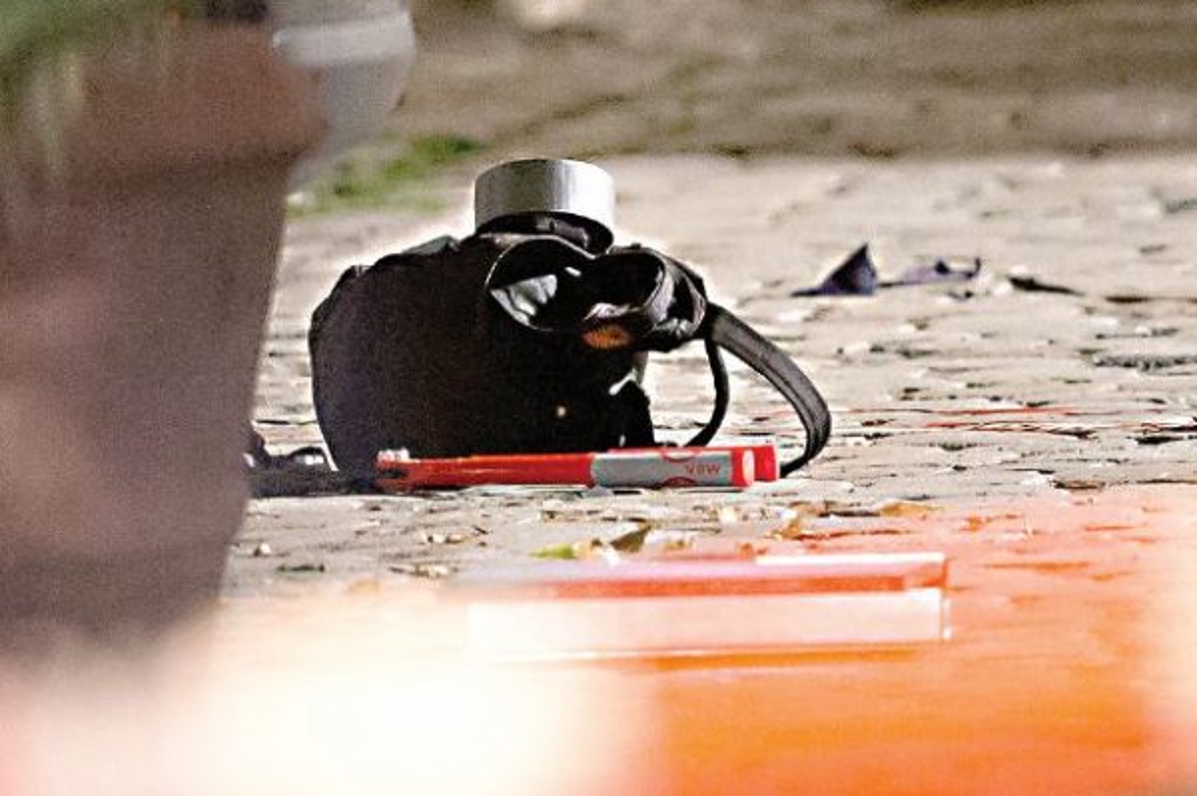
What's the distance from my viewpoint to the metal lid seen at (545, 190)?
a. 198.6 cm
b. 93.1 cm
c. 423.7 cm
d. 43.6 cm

a

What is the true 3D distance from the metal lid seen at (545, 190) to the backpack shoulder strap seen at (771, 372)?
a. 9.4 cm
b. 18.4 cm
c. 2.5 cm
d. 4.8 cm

b

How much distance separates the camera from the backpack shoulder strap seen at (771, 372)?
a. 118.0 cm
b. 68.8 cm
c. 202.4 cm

c

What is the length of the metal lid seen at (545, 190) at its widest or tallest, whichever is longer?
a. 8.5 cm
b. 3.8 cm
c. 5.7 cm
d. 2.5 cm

a

